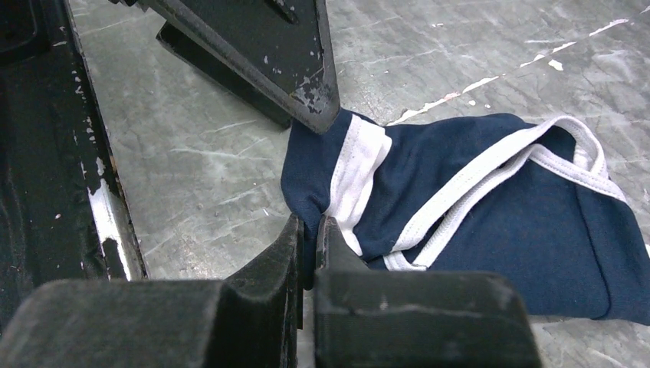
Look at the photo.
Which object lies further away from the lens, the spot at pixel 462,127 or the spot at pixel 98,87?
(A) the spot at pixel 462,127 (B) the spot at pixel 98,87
(B) the spot at pixel 98,87

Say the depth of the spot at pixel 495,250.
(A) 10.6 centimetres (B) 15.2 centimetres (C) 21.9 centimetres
(B) 15.2 centimetres

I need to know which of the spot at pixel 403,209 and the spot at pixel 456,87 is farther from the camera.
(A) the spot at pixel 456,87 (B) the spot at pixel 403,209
(A) the spot at pixel 456,87

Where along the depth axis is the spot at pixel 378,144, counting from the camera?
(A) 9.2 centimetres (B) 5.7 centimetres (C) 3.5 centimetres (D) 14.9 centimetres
(D) 14.9 centimetres

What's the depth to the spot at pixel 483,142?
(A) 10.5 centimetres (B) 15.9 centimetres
(B) 15.9 centimetres

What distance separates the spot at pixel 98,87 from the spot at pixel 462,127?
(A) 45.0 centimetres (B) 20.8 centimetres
(B) 20.8 centimetres

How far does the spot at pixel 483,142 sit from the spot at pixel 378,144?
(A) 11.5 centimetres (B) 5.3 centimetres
(B) 5.3 centimetres

